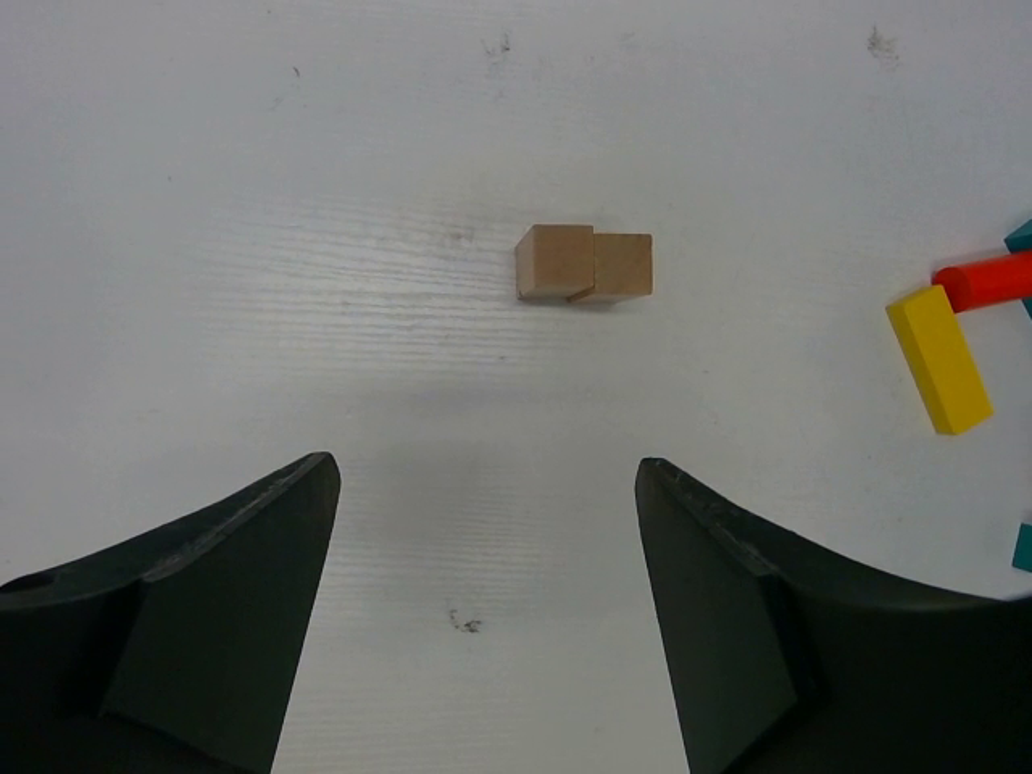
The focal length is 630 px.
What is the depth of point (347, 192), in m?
0.28
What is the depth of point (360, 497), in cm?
29.4
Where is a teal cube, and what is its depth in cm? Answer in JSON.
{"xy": [1023, 552], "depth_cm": 34.1}
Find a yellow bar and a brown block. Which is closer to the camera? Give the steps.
Yellow bar: pixel (926, 326), depth ≈ 31.6 cm
Brown block: pixel (553, 253), depth ≈ 25.0 cm
Compare the depths: 25.0 < 31.6
Closer: brown block
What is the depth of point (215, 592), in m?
0.09
